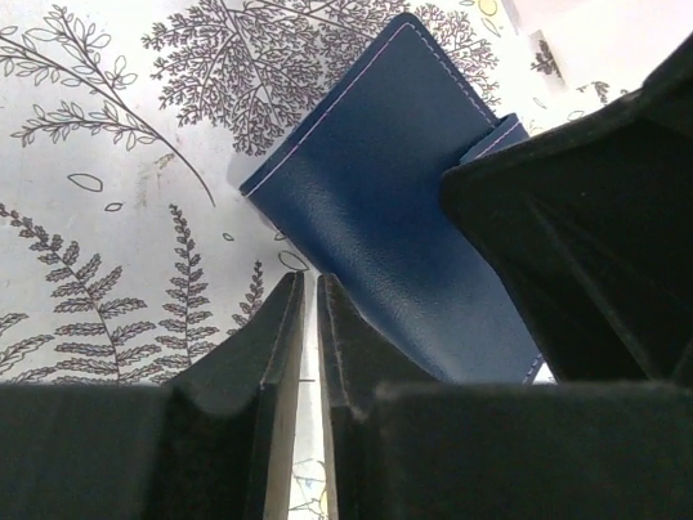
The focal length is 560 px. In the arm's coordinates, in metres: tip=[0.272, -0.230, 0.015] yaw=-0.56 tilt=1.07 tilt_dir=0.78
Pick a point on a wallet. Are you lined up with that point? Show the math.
Wallet: at (341, 188)
Spot straight below the gripper: (296, 287)
Error right in the picture ≈ 0.007 m
Error up in the picture ≈ 0.026 m
Picture right, in the arm's axes = (cos(yaw), sin(yaw)) = (cos(-0.56), sin(-0.56)) = (0.847, -0.531)
Picture up, in the arm's axes = (-sin(yaw), cos(yaw)) = (0.531, 0.847)
Move = error right × picture right + error up × picture up = 0.007 × (0.847, -0.531) + 0.026 × (0.531, 0.847) = (0.020, 0.018) m
Target = tip + move = (0.272, -0.230) + (0.020, 0.018) = (0.292, -0.212) m
Distance to move = √(0.020² + 0.018²) = 0.027 m
Lined up (within 0.02 m)? 0.027 ≥ 0.02, so no
